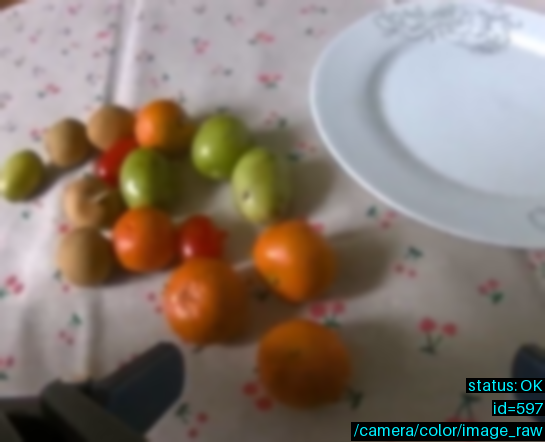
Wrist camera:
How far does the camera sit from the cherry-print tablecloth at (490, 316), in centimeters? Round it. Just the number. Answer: 19
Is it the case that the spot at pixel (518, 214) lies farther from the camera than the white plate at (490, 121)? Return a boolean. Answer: False
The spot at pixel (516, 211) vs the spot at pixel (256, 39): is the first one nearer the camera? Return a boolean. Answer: True
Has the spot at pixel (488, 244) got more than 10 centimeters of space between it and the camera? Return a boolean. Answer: True
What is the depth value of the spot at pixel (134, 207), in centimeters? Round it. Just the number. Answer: 23
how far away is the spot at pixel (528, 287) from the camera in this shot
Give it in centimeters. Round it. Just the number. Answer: 20
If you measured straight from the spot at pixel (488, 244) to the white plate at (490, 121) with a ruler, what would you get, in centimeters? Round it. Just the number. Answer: 8
